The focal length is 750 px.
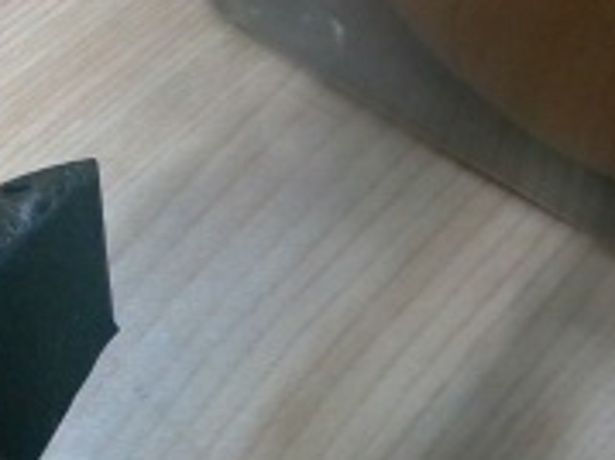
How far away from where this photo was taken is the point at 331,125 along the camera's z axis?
0.161 m

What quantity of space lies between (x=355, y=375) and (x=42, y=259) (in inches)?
2.87

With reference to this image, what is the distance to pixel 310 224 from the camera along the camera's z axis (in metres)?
0.154

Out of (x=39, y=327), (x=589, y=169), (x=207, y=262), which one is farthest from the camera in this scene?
(x=207, y=262)

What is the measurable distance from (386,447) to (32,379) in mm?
73

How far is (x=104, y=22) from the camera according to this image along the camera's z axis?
0.176m

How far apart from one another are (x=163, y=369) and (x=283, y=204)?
0.132 ft

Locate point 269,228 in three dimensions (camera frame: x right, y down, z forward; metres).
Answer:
(-0.007, -0.001, 0.154)

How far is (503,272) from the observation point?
14.7 centimetres

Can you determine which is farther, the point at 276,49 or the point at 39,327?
the point at 276,49

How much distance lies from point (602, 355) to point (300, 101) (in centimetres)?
8.1

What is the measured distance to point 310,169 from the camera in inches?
6.22

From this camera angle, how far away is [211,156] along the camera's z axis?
16.1 centimetres

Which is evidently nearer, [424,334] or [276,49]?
[424,334]

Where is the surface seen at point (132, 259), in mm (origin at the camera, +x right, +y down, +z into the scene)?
(-35, 6, 154)

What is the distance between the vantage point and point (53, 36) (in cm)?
17.6

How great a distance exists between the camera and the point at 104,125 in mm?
166

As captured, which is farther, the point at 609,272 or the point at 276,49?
the point at 276,49

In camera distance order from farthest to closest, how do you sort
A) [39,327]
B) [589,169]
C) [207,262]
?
[207,262], [589,169], [39,327]

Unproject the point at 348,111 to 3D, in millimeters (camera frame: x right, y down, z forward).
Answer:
(9, -26, 162)

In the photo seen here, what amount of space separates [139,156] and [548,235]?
87 mm

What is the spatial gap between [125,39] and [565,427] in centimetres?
12.6

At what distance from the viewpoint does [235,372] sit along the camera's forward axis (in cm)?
14.5
